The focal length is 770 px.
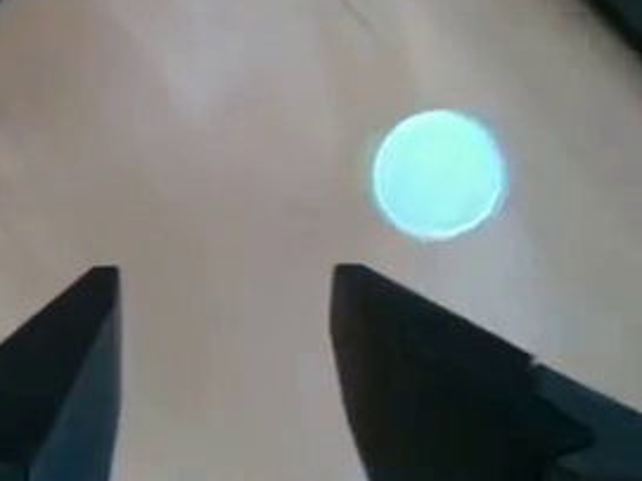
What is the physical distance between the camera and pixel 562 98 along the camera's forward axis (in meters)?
0.235

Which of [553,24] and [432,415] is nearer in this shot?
[432,415]

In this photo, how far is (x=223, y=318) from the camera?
238 millimetres

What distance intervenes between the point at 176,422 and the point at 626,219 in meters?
0.146

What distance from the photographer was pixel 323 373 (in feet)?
0.792

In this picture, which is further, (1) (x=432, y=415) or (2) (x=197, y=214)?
(2) (x=197, y=214)

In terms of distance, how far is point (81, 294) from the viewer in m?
0.088

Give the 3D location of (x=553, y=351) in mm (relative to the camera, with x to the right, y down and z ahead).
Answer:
(65, 32, 244)

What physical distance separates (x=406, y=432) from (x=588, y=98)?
0.169m

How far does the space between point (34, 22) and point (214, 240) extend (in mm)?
89

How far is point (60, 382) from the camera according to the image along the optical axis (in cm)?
6.7

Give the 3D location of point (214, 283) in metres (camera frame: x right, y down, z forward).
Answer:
(-0.034, 0.013, 0.236)

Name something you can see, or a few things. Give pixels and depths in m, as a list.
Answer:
- white cap (439,174): 0.236 m

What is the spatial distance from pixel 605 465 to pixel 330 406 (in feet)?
0.602

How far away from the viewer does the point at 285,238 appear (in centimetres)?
23.6

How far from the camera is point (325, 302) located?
0.239 meters

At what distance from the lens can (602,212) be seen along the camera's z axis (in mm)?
239
